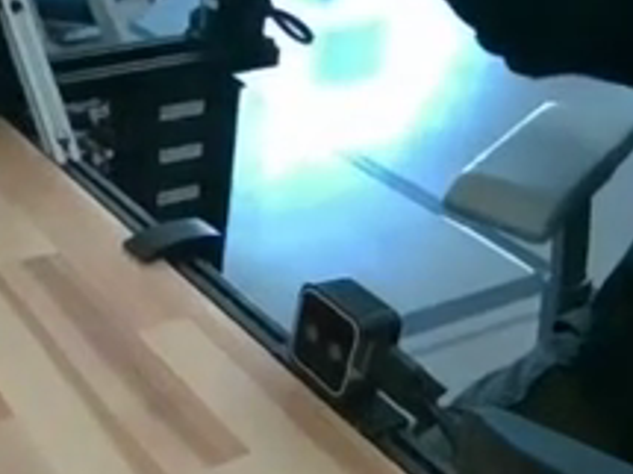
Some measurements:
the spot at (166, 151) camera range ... 92 cm
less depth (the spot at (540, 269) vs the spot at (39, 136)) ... the spot at (39, 136)
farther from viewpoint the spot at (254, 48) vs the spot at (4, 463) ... the spot at (254, 48)
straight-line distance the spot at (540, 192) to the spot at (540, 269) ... 161 cm
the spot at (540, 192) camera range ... 90 cm
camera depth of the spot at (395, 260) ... 245 cm
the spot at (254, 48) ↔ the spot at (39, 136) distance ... 27 cm
